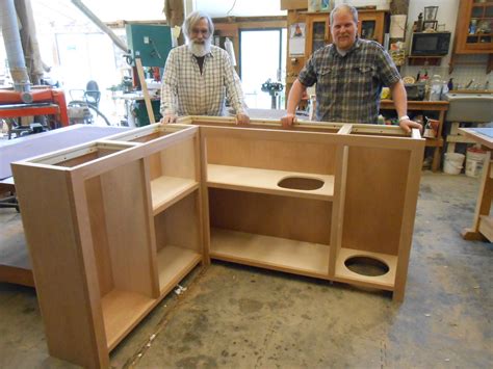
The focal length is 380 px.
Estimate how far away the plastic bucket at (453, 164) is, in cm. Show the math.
Endpoints: (453, 152), (453, 175)
Real size ≈ 25.3 cm
Size in pixels = 175 - 152 = 23 px
Distance from the camera = focal length × real size / size in pixels = 380 × 25.3 / 23 = 418.0 cm
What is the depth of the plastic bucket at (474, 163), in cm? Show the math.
Endpoints: (476, 147), (468, 176)
Real size ≈ 33.1 cm
Size in pixels = √((476 - 468)² + (176 - 147)²) = 30 px
Distance from the camera = focal length × real size / size in pixels = 380 × 33.1 / 30 = 419.3 cm
